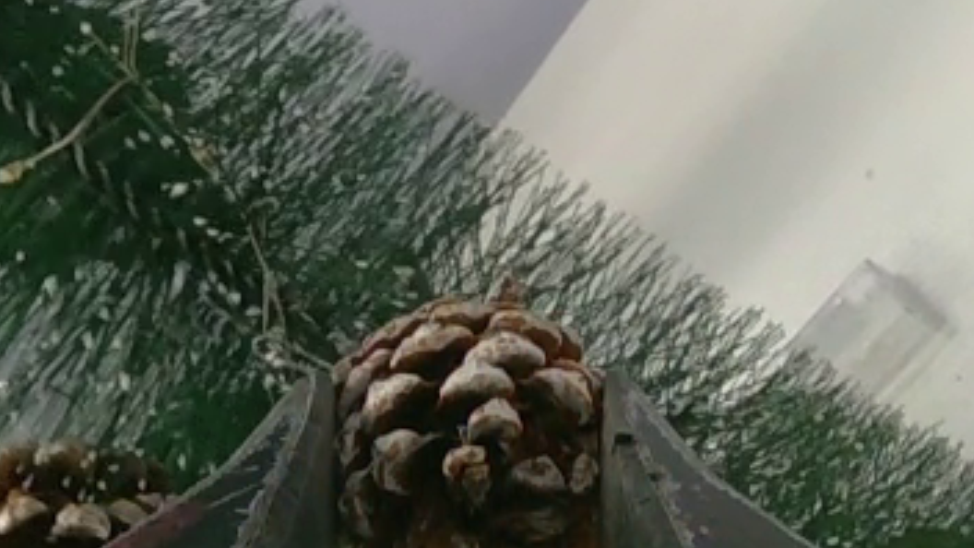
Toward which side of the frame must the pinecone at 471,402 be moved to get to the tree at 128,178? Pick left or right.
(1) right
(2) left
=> (2)
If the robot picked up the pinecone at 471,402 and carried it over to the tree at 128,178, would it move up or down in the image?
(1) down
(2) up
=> (2)
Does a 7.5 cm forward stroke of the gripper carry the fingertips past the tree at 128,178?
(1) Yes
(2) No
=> (1)
